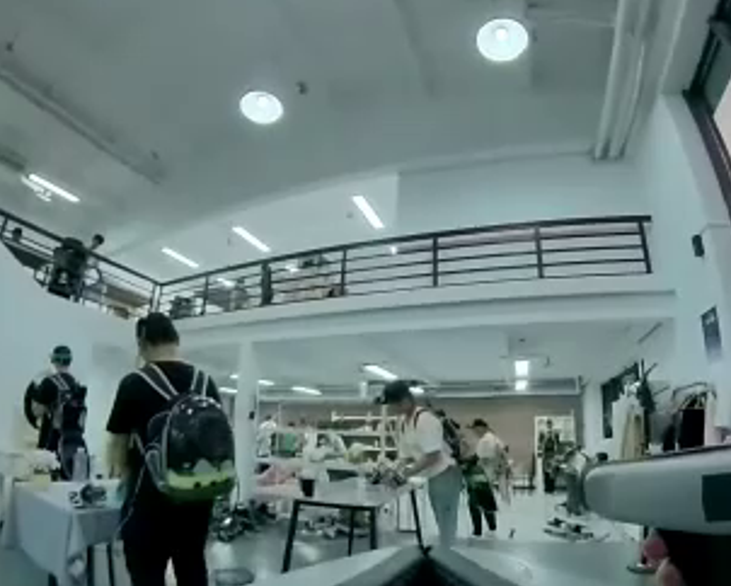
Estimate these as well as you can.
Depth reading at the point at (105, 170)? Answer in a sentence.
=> The point at (105, 170) sits about 7.3 meters away.
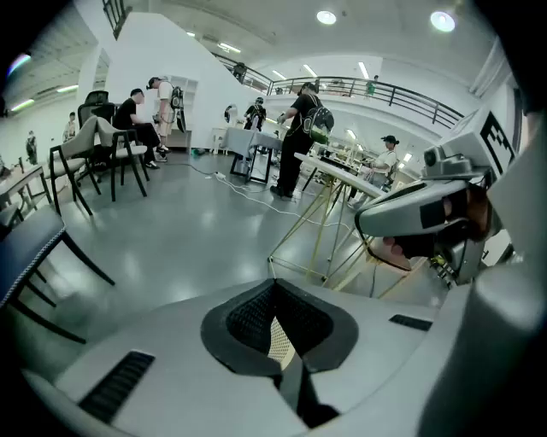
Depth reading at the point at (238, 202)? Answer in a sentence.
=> The point at (238, 202) sits about 1.5 meters away.
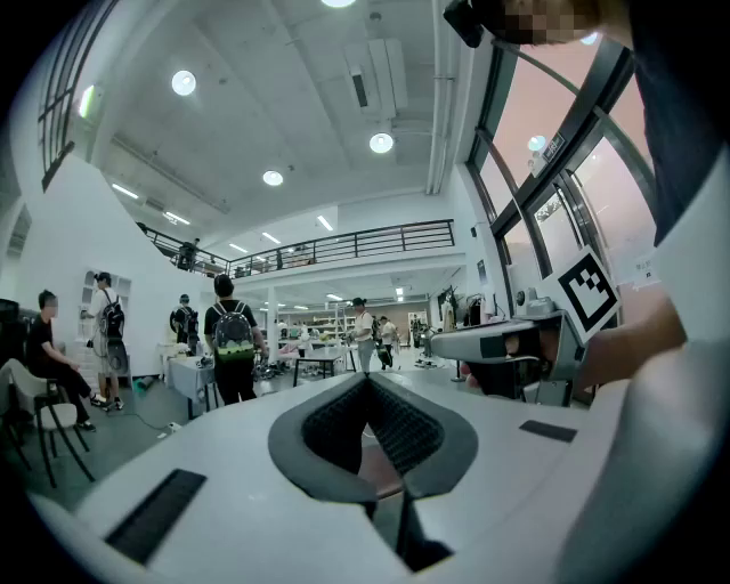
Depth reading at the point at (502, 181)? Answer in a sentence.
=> The point at (502, 181) sits about 2.5 meters away.
